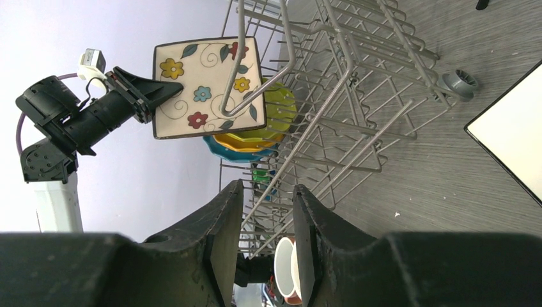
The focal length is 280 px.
The gripper's remaining advance to be level with the rack seen at [356, 62] is one hundred fourteen millimetres.
With respect to the fingers, the rack seen at [356, 62] is located on the right.
